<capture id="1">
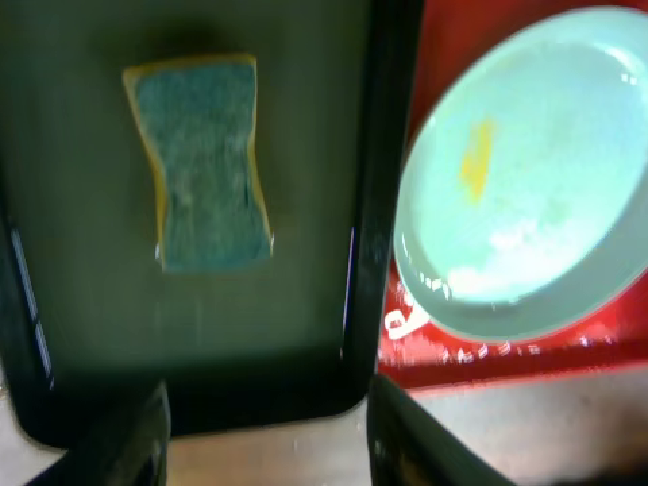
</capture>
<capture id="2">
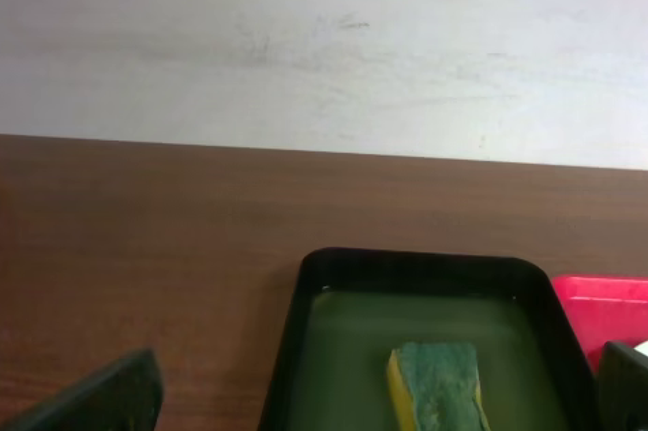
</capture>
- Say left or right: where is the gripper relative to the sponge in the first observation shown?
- right
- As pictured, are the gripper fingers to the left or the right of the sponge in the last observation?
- left
